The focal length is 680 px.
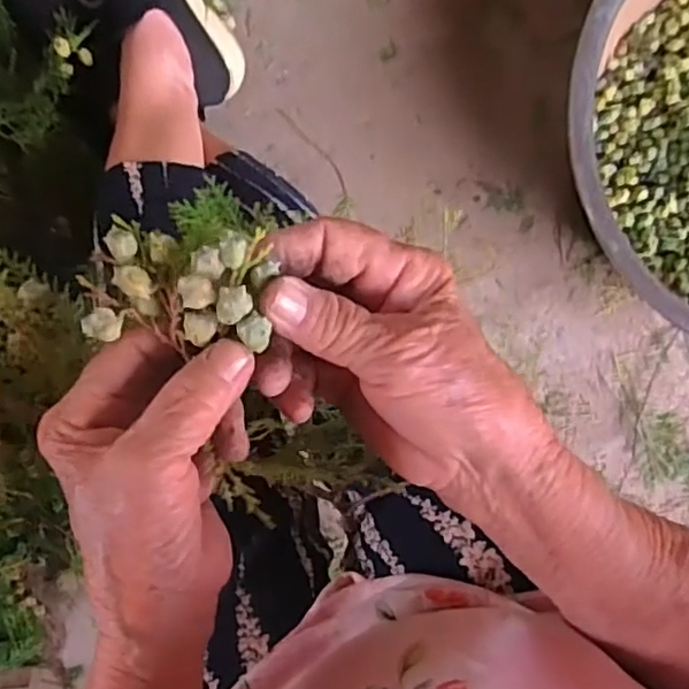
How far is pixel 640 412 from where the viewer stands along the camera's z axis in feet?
2.540

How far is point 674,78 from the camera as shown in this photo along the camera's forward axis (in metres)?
0.753

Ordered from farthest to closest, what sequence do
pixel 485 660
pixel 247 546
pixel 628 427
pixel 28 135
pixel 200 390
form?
pixel 628 427 > pixel 28 135 > pixel 247 546 > pixel 485 660 > pixel 200 390

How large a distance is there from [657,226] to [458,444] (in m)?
0.578

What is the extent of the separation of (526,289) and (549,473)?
1.833 feet

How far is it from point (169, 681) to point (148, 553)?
0.201 feet

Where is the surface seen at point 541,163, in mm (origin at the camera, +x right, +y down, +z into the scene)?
(214, -187, 811)

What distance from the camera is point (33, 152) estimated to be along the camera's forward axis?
653mm

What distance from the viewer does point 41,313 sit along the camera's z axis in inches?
11.52

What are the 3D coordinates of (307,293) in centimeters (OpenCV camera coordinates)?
(-1.4, -1.5, 24.9)

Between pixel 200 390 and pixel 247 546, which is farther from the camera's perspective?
pixel 247 546

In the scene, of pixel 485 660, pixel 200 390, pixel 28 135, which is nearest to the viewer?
pixel 200 390

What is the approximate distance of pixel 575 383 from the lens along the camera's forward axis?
0.782 meters

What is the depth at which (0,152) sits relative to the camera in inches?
26.57

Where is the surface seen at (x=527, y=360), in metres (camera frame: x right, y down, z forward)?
(0.203, 0.026, 0.779)

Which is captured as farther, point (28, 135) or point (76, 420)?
point (28, 135)

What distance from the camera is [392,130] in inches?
31.99

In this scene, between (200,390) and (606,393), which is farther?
(606,393)

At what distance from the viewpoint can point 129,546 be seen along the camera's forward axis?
22.4 centimetres

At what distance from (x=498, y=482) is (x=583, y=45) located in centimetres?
54.1

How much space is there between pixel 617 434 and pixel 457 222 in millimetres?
297

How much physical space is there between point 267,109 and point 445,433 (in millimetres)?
639

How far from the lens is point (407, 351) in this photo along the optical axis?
0.243 metres
